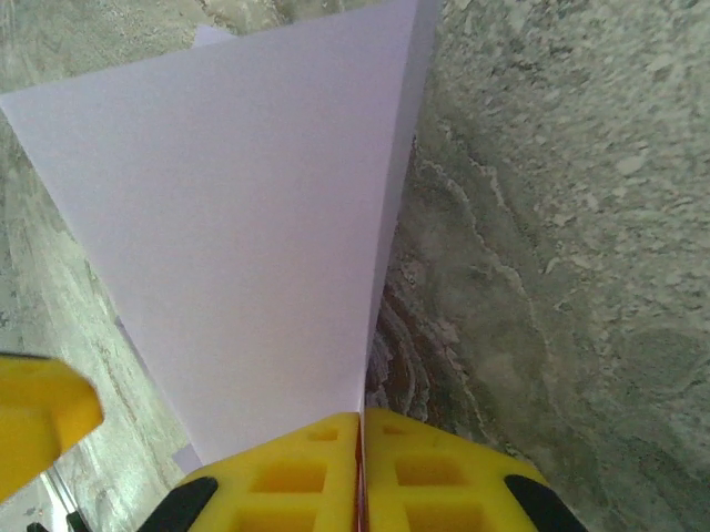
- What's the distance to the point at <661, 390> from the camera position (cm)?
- The point at <661, 390> appears at a camera distance of 7.1 centimetres.
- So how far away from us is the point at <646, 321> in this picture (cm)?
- Relative to the camera, the point at <646, 321> sits at a depth of 7.1 centimetres.
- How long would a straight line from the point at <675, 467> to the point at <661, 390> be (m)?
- Measured in 3D, the distance from the point at <675, 467> to the point at <661, 390> is 0.013 metres.
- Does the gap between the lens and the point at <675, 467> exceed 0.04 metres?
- yes
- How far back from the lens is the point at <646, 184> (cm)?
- Looking through the camera, the point at <646, 184> is about 6.8 centimetres away.
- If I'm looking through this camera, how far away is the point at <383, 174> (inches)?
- Along the camera's viewing axis, the point at <383, 174> is 3.9 inches out.
